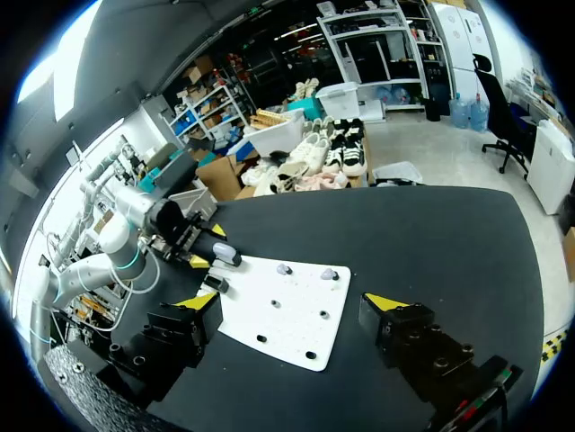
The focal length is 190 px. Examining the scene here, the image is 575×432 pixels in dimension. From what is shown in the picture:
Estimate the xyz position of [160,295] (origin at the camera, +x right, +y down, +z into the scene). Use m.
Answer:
(-0.379, 0.201, 0.425)

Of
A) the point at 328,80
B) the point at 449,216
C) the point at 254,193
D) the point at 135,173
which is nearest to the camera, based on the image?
the point at 449,216

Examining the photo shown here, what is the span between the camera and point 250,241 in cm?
41.8

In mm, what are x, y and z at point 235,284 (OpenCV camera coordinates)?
(-106, 112, 339)

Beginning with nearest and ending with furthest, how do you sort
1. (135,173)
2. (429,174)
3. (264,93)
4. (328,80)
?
(135,173), (429,174), (328,80), (264,93)

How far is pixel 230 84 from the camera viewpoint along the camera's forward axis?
2.61 metres

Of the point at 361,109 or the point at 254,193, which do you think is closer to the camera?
the point at 254,193

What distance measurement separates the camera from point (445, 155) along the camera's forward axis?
133.1 cm

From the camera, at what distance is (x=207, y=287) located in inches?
14.22

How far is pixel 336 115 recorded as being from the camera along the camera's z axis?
3.876 feet

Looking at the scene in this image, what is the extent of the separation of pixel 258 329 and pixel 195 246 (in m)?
0.35

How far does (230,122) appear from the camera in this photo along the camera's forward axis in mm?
3338

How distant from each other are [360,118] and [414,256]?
1.24 m

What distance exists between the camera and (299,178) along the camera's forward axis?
856 millimetres

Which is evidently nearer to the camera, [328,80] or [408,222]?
[408,222]

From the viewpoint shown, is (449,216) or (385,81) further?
(385,81)

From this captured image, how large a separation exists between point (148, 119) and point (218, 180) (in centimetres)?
401.3

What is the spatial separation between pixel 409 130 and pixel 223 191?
7.595 ft

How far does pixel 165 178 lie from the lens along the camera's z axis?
46.83 inches

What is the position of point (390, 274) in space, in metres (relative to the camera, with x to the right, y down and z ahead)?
(0.144, 0.072, 0.244)

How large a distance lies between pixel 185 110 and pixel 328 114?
364.7 cm

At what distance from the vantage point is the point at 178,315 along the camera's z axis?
0.202 ft

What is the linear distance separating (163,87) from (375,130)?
5058 millimetres
